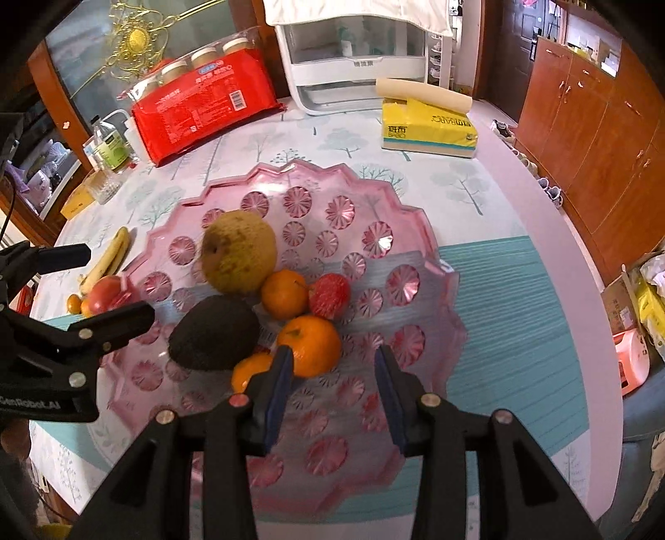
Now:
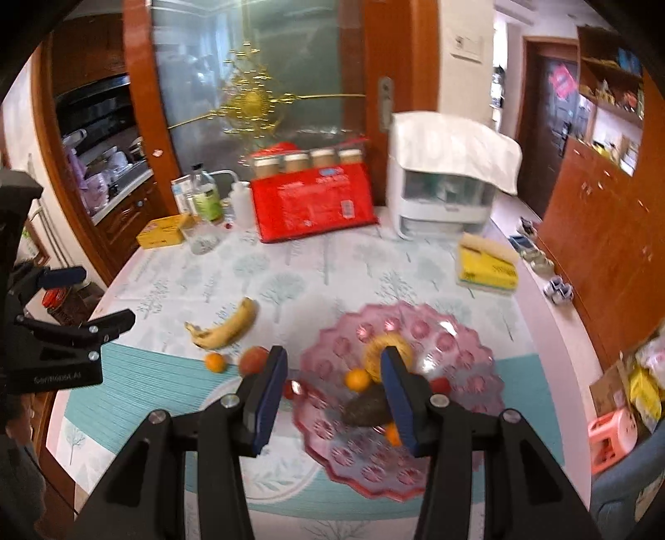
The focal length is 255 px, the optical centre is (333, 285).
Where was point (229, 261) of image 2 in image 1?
[123, 199]
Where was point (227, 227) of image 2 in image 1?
[132, 166]
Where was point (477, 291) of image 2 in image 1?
[416, 153]
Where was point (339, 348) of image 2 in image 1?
[179, 253]
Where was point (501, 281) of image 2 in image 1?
[450, 135]
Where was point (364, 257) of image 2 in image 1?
[257, 145]
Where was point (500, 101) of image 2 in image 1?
[458, 9]
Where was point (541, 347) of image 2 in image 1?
[533, 225]
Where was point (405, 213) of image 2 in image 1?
[301, 80]
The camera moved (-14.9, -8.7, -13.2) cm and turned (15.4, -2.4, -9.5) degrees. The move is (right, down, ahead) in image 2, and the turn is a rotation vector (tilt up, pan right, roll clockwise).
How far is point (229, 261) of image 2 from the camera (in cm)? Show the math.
In image 1: (123, 199)
Lens distortion: too large to triangulate
Depth ≈ 57.4 cm
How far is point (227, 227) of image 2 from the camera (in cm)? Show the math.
In image 1: (132, 166)
Lens distortion: too large to triangulate
Depth ≈ 68.2 cm
